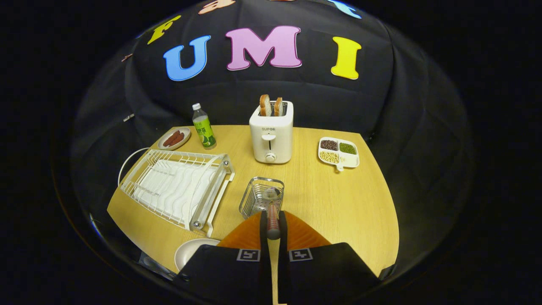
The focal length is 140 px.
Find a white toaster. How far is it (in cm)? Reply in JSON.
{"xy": [272, 128], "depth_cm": 34.2}
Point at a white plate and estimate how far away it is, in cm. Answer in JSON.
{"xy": [183, 129], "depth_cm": 60.9}
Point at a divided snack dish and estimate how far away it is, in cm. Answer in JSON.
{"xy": [332, 155], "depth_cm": 43.3}
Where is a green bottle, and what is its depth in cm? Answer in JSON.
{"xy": [200, 119], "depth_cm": 41.5}
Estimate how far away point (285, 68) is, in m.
0.490
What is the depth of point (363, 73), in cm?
45.0
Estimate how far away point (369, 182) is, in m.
0.344
